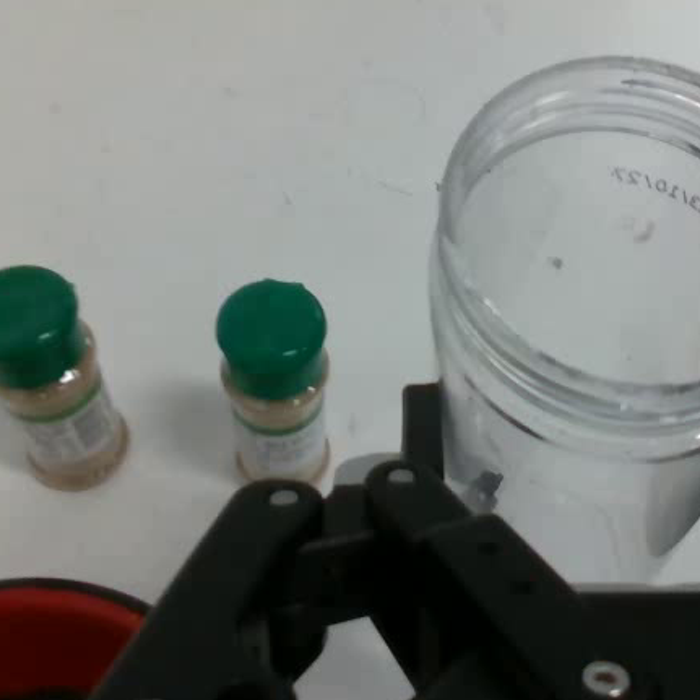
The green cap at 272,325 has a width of 34 millimetres.
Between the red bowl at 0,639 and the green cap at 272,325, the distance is 129 millimetres.
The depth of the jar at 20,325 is 313 millimetres.
